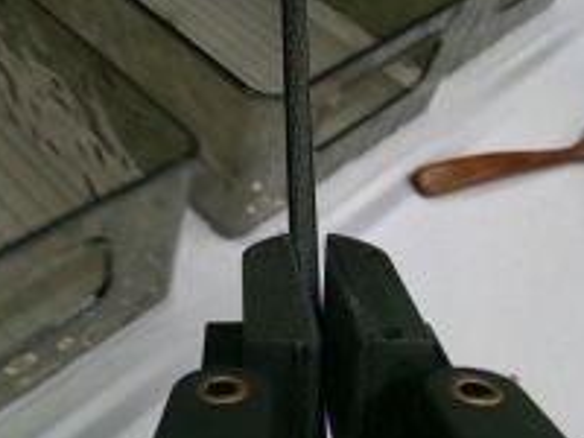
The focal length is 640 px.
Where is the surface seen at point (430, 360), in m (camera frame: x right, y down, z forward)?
(0.017, 0.017, 0.077)

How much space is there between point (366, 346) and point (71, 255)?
116 mm

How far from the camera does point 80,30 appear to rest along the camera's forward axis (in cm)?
25.8

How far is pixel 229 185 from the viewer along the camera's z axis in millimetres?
241

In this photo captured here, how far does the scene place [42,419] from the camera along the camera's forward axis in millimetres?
202

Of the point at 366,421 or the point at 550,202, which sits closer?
the point at 366,421

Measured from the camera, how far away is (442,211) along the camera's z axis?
0.990ft

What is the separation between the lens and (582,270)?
0.982 feet

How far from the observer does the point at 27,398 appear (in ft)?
0.67

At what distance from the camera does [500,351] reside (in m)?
0.26

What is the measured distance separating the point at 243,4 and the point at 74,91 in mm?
172

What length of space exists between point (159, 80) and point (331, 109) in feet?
0.21

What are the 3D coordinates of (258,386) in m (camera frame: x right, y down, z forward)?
(-0.004, 0.019, 0.071)

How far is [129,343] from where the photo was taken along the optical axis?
0.23 m

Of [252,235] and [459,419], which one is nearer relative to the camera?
[459,419]

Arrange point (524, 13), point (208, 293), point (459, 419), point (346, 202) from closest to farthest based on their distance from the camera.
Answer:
point (459, 419)
point (208, 293)
point (346, 202)
point (524, 13)

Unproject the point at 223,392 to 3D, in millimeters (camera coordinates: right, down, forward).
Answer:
(-8, 20, 72)

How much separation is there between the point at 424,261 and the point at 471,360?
48 millimetres

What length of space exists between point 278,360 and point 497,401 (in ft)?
0.08

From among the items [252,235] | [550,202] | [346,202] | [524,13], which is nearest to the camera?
[252,235]

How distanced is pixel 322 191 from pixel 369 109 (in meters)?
0.04

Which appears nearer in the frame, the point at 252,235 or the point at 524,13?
the point at 252,235

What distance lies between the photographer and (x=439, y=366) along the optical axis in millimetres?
78
